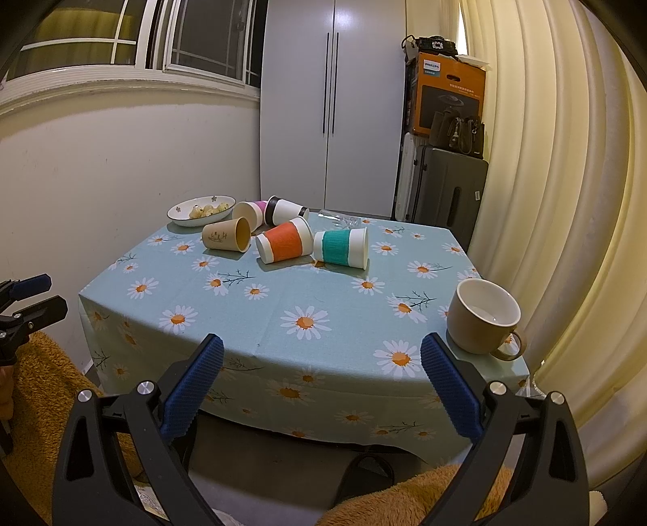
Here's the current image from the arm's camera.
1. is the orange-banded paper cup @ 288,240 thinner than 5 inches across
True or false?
true
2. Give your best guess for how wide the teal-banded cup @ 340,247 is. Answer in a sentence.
From the image, the width of the teal-banded cup @ 340,247 is estimated at 2.3 inches.
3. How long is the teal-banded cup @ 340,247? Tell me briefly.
Tip to tip, the teal-banded cup @ 340,247 measures about 3.8 inches.
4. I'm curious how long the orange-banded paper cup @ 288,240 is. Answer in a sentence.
The real-world length of the orange-banded paper cup @ 288,240 comes to approximately 4.0 inches.
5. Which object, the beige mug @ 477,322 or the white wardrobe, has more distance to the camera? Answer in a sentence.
Seen from the camera, of the beige mug @ 477,322 and the white wardrobe the further one is the white wardrobe.
